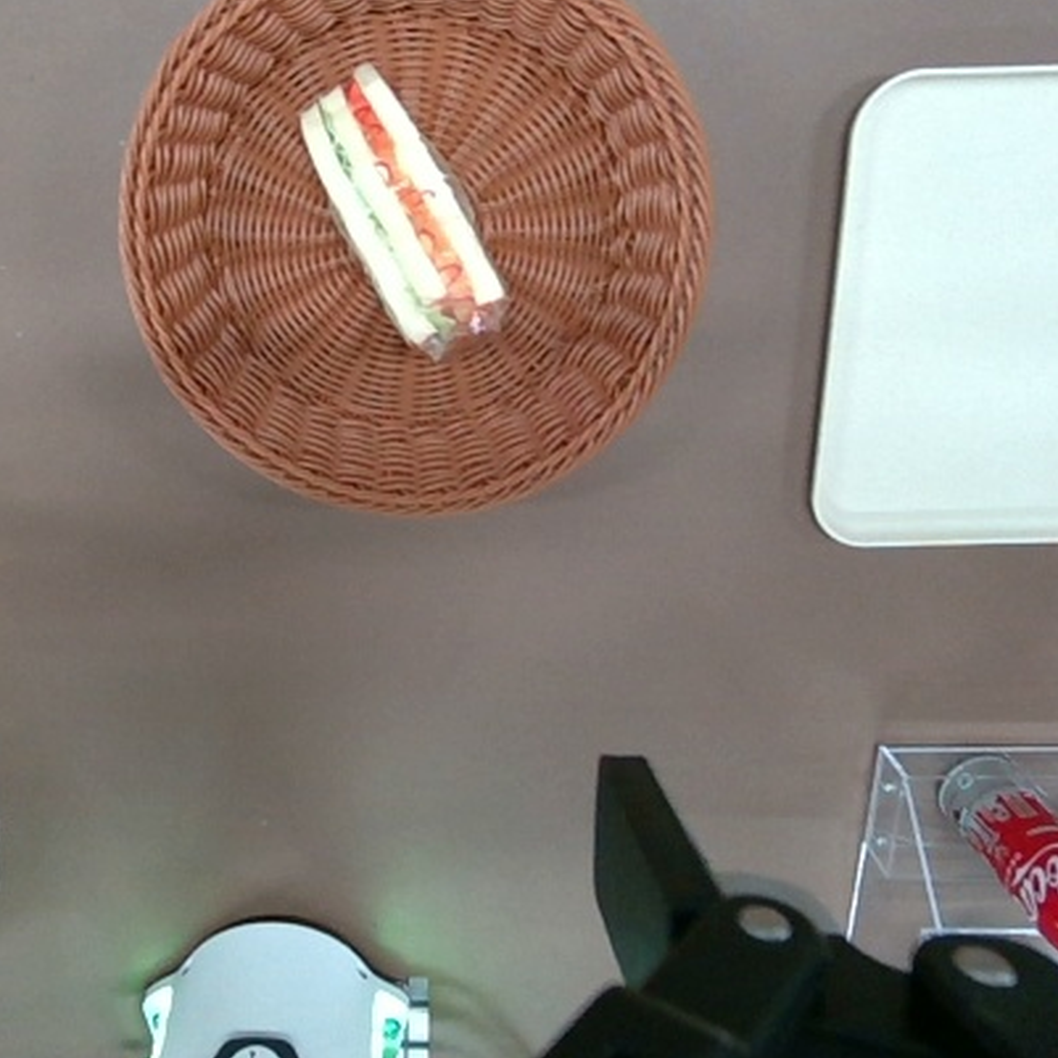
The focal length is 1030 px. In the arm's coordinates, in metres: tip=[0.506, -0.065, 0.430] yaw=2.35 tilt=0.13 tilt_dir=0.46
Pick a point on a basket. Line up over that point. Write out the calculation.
Basket: at (238, 270)
Going straight down, the gripper lands at: (382, 320)
Gap right in the picture ~ -0.079 m
Gap up in the picture ~ 0.027 m
Picture right, in the arm's axes = (cos(yaw), sin(yaw)) = (cos(2.35), sin(2.35)) = (-0.703, 0.711)
Picture up, in the arm's axes = (-sin(yaw), cos(yaw)) = (-0.711, -0.703)
Move = gap right * picture right + gap up * picture up = -0.079 * (-0.703, 0.711) + 0.027 * (-0.711, -0.703) = (0.036, -0.075) m
Target = tip + move = (0.506, -0.065) + (0.036, -0.075) = (0.542, -0.140) m
Distance to move = sqrt(0.036**2 + (-0.075)**2) = 0.083 m
Lined up before the move (within 0.02 m)? 0.083 >= 0.02, so no
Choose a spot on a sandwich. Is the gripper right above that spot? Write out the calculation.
Sandwich: at (404, 212)
Going straight down, the gripper lands at: (382, 320)
Gap right in the picture ~ 0.013 m
Gap up in the picture ~ 0.063 m
Picture right, in the arm's axes = (cos(yaw), sin(yaw)) = (cos(2.35), sin(2.35)) = (-0.703, 0.711)
Picture up, in the arm's axes = (-sin(yaw), cos(yaw)) = (-0.711, -0.703)
Move = gap right * picture right + gap up * picture up = 0.013 * (-0.703, 0.711) + 0.063 * (-0.711, -0.703) = (-0.054, -0.035) m
Target = tip + move = (0.506, -0.065) + (-0.054, -0.035) = (0.452, -0.100) m
Distance to move = sqrt((-0.054)**2 + (-0.035)**2) = 0.064 m
Lined up (within 0.02 m)? 0.064 >= 0.02, so no
